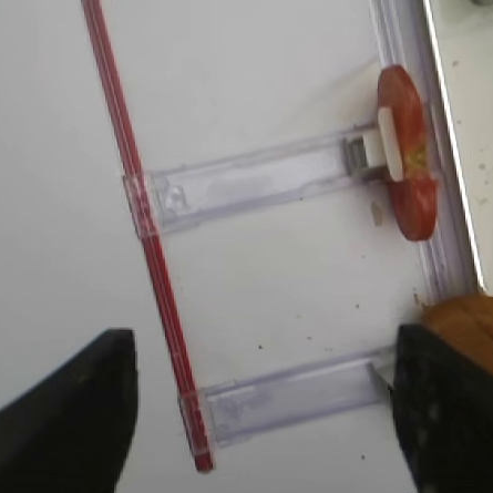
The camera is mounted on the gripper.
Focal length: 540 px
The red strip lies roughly 0.229 m from the fingertips.
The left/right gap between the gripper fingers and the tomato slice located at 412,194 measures 0.077 m right.
